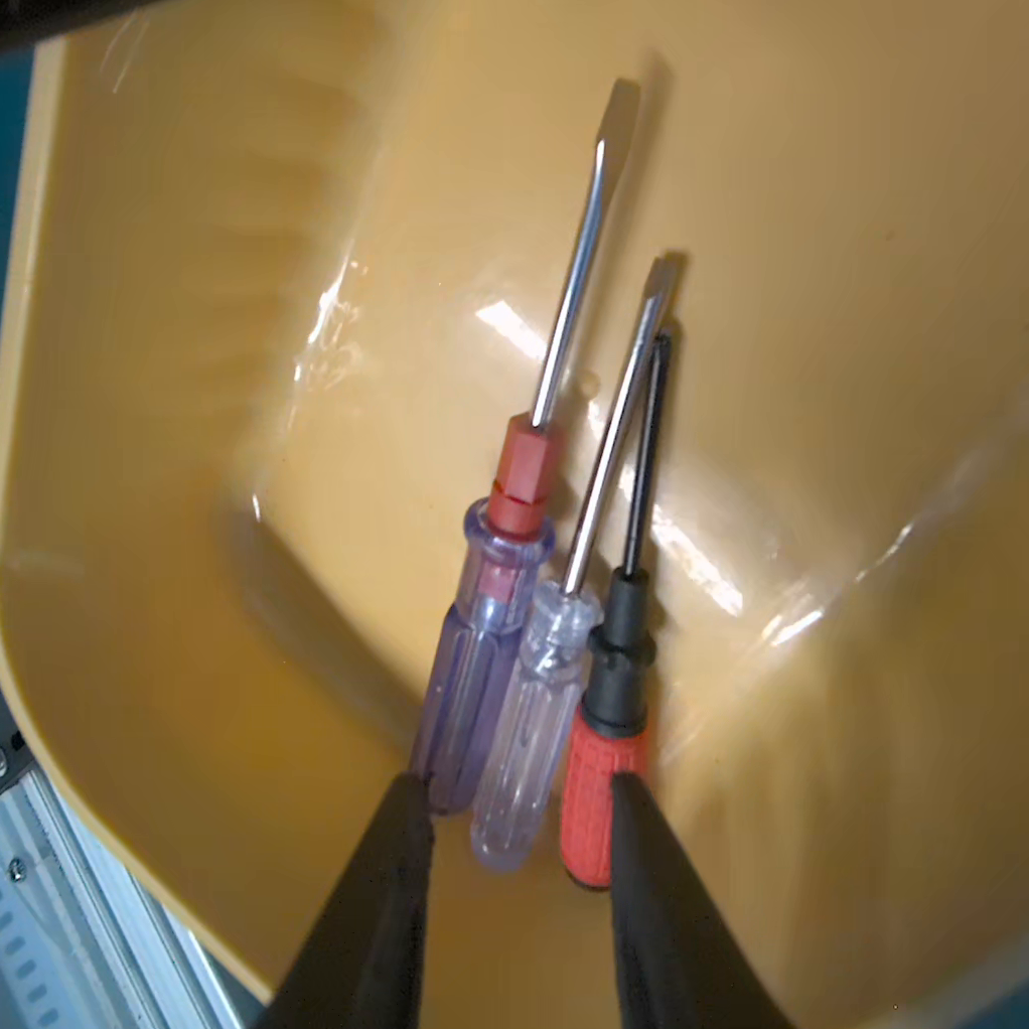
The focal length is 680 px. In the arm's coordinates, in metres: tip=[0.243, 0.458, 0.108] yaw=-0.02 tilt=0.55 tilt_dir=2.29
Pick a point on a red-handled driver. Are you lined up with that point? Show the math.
Red-handled driver: pixel (607, 738)
Spot straight below the gripper: (607, 678)
Offset right in the image ≈ 0.000 m
Offset up in the image ≈ -0.013 m
Image right, in the arm's axes = (cos(yaw), sin(yaw)) = (cos(-0.02), sin(-0.02)) = (1.000, -0.020)
Image up, in the arm's axes = (-sin(yaw), cos(yaw)) = (0.020, 1.000)
Move = offset right × image right + offset up × image up = 0.000 × (1.000, -0.020) + (-0.013) × (0.020, 1.000) = (0.000, -0.013) m
New position = tip + move = (0.243, 0.458) + (0.000, -0.013) = (0.243, 0.445) m
Distance to move = √(0.000² + (-0.013)²) = 0.013 m
Lined up (within 0.02 m)? 0.013 < 0.02, so yes
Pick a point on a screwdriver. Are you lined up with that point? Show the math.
Screwdriver: pixel (506, 529)
Spot straight below the gripper: (607, 678)
Offset right in the image ≈ -0.022 m
Offset up in the image ≈ 0.031 m
Image right, in the arm's axes = (cos(yaw), sin(yaw)) = (cos(-0.02), sin(-0.02)) = (1.000, -0.020)
Image up, in the arm's axes = (-sin(yaw), cos(yaw)) = (0.020, 1.000)
Move = offset right × image right + offset up × image up = -0.022 × (1.000, -0.020) + 0.031 × (0.020, 1.000) = (-0.021, 0.031) m
New position = tip + move = (0.243, 0.458) + (-0.021, 0.031) = (0.222, 0.489) m
Distance to move = √((-0.021)² + 0.031²) = 0.037 m
Lined up (within 0.02 m)? 0.037 ≥ 0.02, so no
